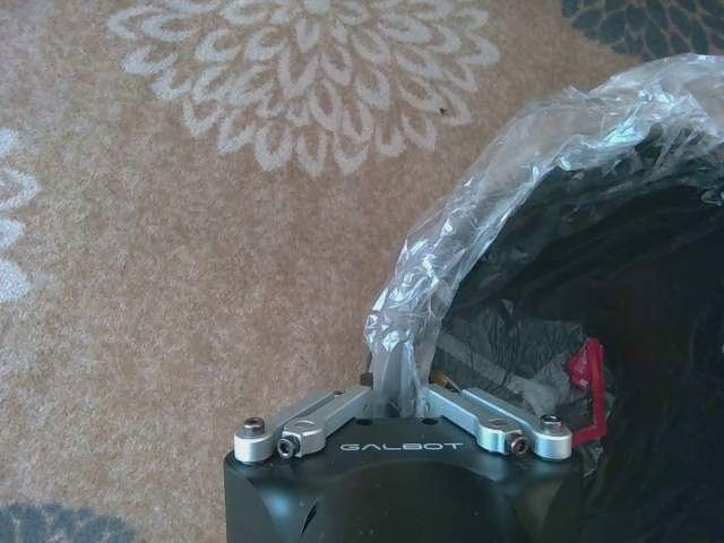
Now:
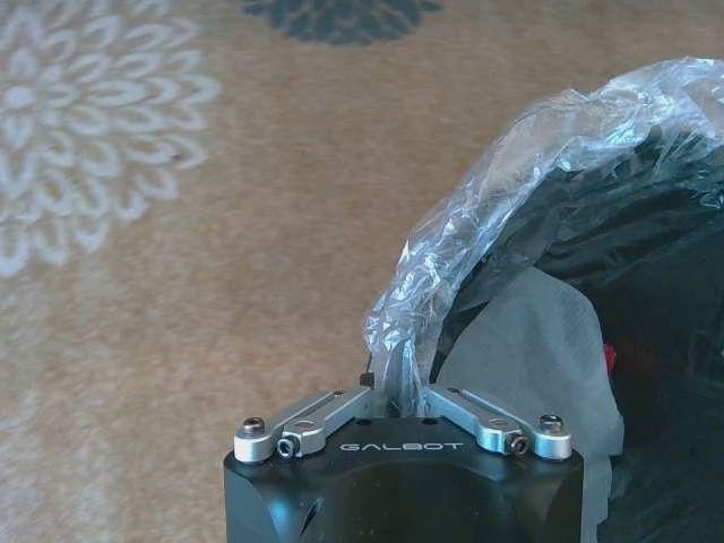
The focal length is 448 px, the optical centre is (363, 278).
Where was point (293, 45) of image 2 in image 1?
[577, 39]
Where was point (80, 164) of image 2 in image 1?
[355, 86]
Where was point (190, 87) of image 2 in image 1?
[471, 47]
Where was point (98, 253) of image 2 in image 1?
[350, 178]
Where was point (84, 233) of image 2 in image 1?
[342, 154]
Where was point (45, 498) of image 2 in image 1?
[250, 391]
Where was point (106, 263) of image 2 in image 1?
[356, 189]
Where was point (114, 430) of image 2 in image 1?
[324, 352]
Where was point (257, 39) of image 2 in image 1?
[545, 20]
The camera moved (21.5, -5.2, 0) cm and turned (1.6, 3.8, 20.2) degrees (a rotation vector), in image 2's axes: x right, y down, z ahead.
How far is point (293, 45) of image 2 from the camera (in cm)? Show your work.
Same point in image 1: (577, 39)
Lens distortion: small
Without the rotation = (577, 39) rotated by (-1.6, -3.8, -20.2) degrees = (450, 8)
Disparity in x = 450 - 293 = 157 px
Pixels from centre = 450 - 363 = 87 px
Depth = (focal length * move right - pixels from centre * move ahead) / disparity = (448 * 21.5 - 87 * 0) / 157 = (9632 - 0) / 157 = 9632 / 157 = 61.4 cm
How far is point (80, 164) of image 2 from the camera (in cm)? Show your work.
Same point in image 1: (355, 86)
Lens distortion: small
Without the rotation = (355, 86) rotated by (-1.6, -3.8, -20.2) degrees = (262, 119)
Disparity in x = 262 - 80 = 182 px
Pixels from centre = 262 - 363 = -101 px
Depth = (focal length * move right - pixels from centre * move ahead) / disparity = (448 * 21.5 - (-101) * 0) / 182 = (9632 - 0) / 182 = 9632 / 182 = 52.9 cm
